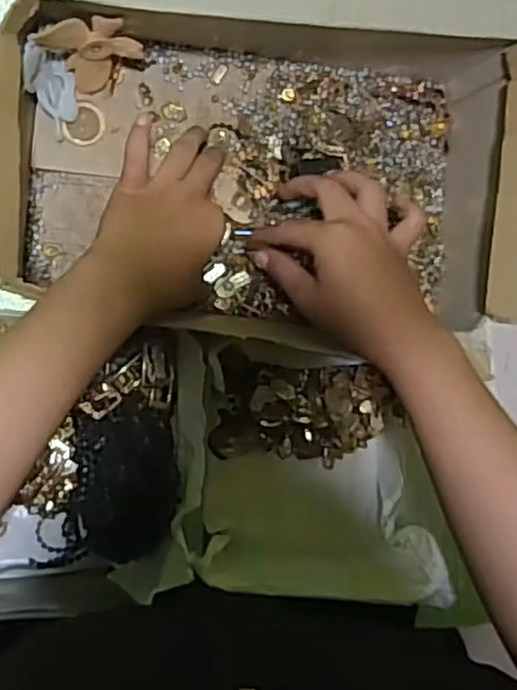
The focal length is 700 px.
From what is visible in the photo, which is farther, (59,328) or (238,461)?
(238,461)

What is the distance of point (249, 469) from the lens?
0.544m

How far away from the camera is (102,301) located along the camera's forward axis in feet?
1.206

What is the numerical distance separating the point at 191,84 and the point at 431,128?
18.9 centimetres

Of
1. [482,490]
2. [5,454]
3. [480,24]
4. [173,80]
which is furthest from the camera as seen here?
[173,80]

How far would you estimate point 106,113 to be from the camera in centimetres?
49.0

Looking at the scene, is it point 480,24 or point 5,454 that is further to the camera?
point 480,24

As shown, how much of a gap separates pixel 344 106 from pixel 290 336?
0.670ft

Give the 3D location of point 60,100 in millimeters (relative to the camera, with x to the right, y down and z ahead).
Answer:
(-141, -174, 467)

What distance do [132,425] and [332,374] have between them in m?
0.143

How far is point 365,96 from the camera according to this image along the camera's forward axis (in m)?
0.538

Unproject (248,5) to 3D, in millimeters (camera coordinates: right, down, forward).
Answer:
(-7, -211, 417)

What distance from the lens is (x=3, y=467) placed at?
0.337m

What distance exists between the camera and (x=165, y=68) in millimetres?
501

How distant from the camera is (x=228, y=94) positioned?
516 millimetres

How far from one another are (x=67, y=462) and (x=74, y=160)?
0.212m

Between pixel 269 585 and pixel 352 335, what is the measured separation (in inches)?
6.65

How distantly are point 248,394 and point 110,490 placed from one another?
11.3cm

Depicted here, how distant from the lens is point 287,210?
513 mm

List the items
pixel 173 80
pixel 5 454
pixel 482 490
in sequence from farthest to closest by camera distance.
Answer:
pixel 173 80
pixel 482 490
pixel 5 454

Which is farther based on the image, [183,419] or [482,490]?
[183,419]

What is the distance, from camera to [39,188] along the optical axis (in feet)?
1.586

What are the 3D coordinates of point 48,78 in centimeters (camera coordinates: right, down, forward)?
(-14.7, -18.7, 45.8)
